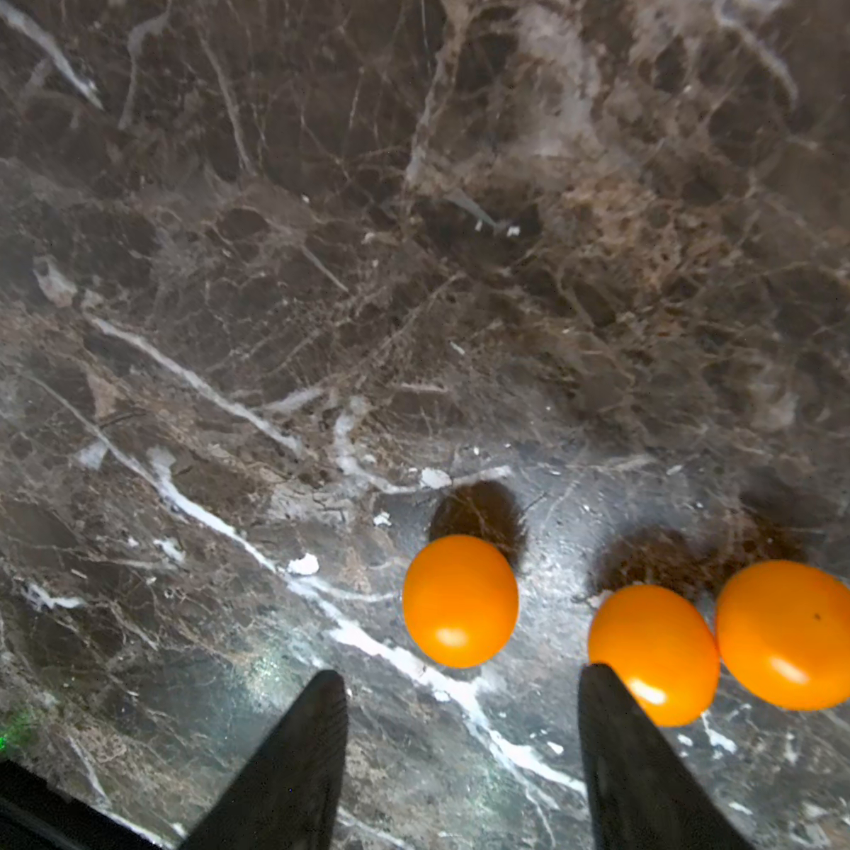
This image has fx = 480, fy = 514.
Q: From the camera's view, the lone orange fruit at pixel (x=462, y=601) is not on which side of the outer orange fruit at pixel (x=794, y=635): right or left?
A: right
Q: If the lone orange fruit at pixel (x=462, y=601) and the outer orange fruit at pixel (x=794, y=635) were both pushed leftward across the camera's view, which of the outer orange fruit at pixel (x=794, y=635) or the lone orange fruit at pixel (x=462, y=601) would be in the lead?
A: the lone orange fruit
